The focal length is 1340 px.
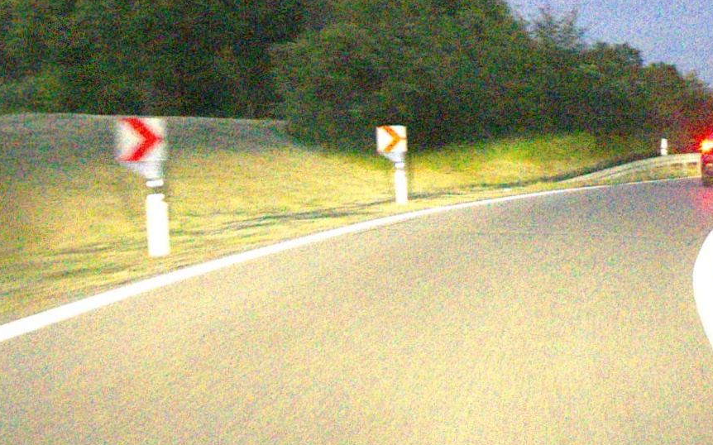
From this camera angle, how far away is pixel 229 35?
42070 mm

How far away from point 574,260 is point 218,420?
32.3 feet

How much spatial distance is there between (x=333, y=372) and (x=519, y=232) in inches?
489

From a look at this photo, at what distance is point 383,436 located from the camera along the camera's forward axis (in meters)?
7.01

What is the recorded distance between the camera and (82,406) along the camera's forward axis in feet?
25.2

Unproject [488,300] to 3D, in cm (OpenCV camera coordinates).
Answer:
(124, 70, 1258)

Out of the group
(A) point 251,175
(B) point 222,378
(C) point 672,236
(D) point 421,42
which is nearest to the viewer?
(B) point 222,378

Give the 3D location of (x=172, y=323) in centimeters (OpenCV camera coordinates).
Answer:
(-147, 77, 1104)

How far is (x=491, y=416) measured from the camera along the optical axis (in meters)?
7.45

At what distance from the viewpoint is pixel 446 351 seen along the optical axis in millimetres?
9776

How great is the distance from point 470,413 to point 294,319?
388 centimetres

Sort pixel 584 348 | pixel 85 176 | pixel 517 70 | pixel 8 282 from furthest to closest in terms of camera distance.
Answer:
pixel 517 70 > pixel 85 176 > pixel 8 282 > pixel 584 348

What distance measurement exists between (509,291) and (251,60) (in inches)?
1367

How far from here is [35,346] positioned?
9.87 m

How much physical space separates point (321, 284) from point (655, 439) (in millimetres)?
7313

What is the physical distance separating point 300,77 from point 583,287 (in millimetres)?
23727

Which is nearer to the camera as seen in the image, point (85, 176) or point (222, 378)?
point (222, 378)

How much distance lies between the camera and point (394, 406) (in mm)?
7719

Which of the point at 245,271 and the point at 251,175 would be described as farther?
the point at 251,175

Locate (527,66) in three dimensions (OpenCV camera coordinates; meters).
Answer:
(7.03, -6.10, 54.51)

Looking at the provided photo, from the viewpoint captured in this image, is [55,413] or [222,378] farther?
[222,378]

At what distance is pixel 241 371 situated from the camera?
8865mm

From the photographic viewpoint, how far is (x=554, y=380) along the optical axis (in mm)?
8550
